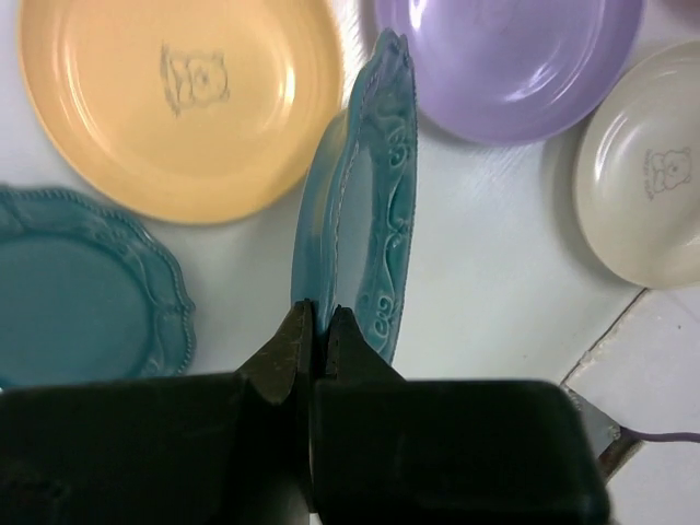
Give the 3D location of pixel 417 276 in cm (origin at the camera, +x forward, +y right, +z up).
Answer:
(35.7, 5.2, -1.1)

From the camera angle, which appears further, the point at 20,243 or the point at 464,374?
the point at 464,374

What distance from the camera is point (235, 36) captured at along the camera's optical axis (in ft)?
0.950

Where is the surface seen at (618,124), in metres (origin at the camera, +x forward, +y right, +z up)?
(0.342, 0.213, 0.112)

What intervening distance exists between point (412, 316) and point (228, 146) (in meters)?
0.200

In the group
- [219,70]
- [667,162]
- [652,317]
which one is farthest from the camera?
[652,317]

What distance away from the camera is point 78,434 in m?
0.031

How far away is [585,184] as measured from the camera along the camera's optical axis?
1.133 ft

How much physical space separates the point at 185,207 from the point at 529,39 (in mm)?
281

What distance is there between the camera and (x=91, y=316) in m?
0.322

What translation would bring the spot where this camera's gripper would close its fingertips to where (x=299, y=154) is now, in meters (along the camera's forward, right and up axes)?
(0.156, -0.032, 0.096)

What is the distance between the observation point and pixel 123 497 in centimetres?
2.9

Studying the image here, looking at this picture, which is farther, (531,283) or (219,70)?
(531,283)

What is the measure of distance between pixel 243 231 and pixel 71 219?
0.116 metres

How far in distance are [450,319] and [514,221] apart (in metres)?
0.099

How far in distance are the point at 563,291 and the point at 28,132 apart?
0.435m

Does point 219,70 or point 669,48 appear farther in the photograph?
point 669,48

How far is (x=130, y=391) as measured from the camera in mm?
34

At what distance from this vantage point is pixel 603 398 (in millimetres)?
416

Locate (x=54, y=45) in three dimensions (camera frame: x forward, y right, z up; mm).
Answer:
(265, -188, 136)

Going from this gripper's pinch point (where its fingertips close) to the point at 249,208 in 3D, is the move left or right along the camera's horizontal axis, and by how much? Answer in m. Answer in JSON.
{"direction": "left", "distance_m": 0.068}

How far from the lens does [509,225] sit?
0.358 meters

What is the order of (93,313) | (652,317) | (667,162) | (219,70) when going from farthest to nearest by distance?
(652,317) → (667,162) → (93,313) → (219,70)

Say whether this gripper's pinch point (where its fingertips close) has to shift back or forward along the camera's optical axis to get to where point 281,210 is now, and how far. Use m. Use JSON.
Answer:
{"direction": "forward", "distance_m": 0.177}

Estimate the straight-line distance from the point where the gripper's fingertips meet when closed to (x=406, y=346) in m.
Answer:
0.236

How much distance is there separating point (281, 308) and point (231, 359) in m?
0.060

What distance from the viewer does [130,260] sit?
1.019ft
